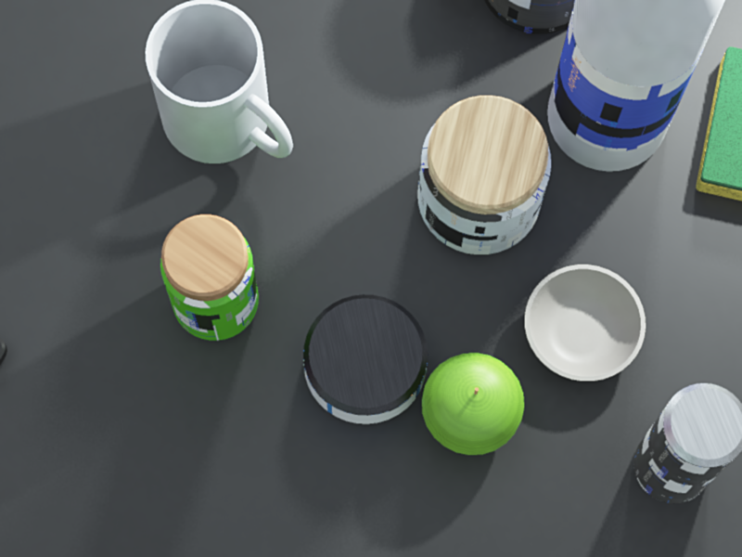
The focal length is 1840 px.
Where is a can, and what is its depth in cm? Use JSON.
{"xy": [365, 358], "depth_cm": 124.6}
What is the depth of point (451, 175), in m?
1.221
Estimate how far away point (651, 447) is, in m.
1.184
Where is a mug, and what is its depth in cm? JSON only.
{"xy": [211, 70], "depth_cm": 134.1}
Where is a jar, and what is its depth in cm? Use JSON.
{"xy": [483, 174], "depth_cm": 122.1}
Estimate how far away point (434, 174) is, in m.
1.222
